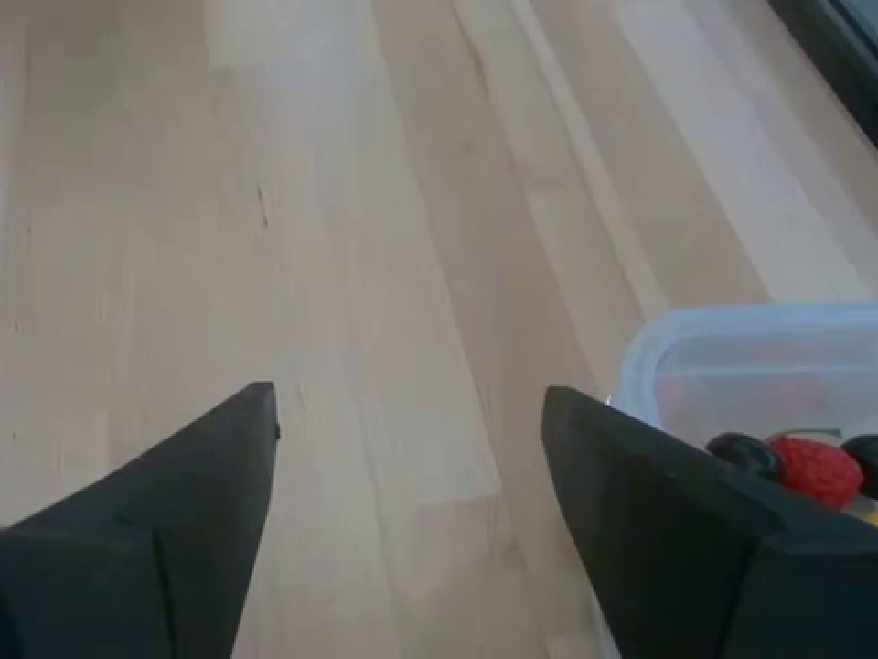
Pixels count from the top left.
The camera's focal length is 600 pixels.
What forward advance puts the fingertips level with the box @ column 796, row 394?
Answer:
11.3 centimetres
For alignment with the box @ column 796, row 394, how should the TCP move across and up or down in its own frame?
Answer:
16.3 centimetres right, then 5.0 centimetres down
